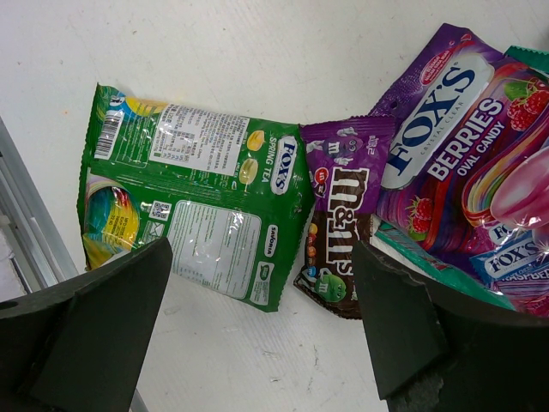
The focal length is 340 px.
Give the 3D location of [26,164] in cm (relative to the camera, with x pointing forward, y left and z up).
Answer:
(27.3, 20.4, 3.8)

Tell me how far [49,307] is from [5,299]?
0.885 ft

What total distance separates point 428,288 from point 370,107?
179 millimetres

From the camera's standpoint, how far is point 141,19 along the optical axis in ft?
0.849

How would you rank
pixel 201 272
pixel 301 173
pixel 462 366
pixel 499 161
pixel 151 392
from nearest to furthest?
pixel 462 366
pixel 499 161
pixel 201 272
pixel 301 173
pixel 151 392

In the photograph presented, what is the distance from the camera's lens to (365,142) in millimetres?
215

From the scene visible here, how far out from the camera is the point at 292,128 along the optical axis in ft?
0.786

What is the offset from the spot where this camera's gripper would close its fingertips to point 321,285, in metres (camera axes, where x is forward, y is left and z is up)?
(0.075, -0.037, -0.033)

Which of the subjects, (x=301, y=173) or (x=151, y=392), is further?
(x=151, y=392)

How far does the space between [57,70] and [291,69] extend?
0.189 metres

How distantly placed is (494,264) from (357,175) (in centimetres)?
9.0

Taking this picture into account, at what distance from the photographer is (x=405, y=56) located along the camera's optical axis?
23.6 cm

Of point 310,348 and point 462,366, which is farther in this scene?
point 310,348

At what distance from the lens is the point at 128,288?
10.7cm

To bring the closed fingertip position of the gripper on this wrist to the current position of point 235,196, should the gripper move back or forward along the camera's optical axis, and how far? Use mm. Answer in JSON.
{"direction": "forward", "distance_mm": 72}

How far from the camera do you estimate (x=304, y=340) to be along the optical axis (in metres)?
0.248

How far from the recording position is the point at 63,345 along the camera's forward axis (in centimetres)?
7.4

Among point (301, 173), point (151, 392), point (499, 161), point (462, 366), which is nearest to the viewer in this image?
point (462, 366)

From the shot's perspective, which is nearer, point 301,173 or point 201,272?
point 201,272

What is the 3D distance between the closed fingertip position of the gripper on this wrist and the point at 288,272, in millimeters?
98

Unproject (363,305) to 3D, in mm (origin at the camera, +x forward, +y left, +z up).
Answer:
(133, -35, -38)

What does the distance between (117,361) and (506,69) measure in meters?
0.240

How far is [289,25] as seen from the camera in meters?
0.246

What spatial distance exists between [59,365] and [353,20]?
0.857 ft

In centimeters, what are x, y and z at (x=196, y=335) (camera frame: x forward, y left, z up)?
(25.8, 6.1, -9.6)

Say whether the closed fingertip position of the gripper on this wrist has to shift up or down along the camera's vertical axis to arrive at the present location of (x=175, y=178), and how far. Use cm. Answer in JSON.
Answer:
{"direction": "up", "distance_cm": 3.8}

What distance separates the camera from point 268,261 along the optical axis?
0.228m
